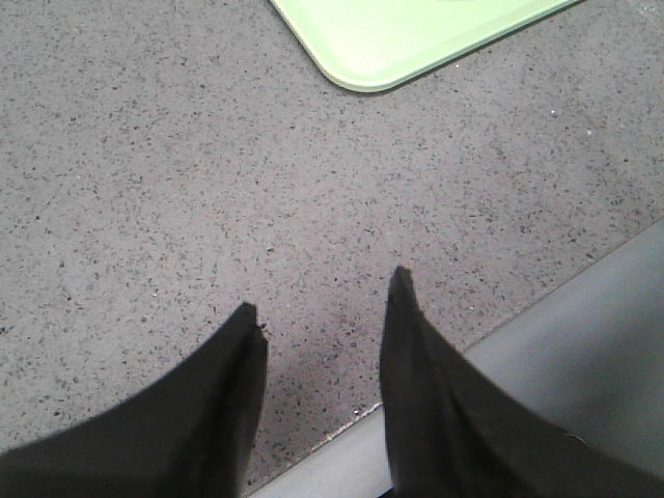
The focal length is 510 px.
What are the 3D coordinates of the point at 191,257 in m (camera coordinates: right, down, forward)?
(-0.076, 0.017, 0.274)

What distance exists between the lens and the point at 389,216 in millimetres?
289

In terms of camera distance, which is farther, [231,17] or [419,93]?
[231,17]

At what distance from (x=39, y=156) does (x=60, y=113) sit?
0.031 meters

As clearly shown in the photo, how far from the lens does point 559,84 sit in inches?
13.20

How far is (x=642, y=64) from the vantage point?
34.5cm

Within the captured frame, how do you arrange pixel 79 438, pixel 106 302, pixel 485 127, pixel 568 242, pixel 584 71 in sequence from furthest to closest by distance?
1. pixel 584 71
2. pixel 485 127
3. pixel 568 242
4. pixel 106 302
5. pixel 79 438

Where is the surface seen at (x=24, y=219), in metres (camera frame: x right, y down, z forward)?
(-0.168, -0.004, 0.280)

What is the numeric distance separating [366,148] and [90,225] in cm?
16.2

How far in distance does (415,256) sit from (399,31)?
0.163 metres

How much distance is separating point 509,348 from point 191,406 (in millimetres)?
218

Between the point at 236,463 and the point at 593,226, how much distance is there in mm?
262

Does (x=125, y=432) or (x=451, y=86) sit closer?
(x=125, y=432)

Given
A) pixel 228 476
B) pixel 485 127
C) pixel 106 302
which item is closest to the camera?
pixel 228 476

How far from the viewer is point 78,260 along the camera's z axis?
0.888 ft

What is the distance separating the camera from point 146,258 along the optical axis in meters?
0.273

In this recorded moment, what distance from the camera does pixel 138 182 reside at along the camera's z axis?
0.960 feet

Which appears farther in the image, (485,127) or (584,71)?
(584,71)

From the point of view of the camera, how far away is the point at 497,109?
0.324 meters

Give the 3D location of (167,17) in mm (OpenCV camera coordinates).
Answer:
(-112, -142, 348)

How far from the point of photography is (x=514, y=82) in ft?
1.098

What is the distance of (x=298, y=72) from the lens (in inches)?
13.05

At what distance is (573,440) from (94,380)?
0.233m
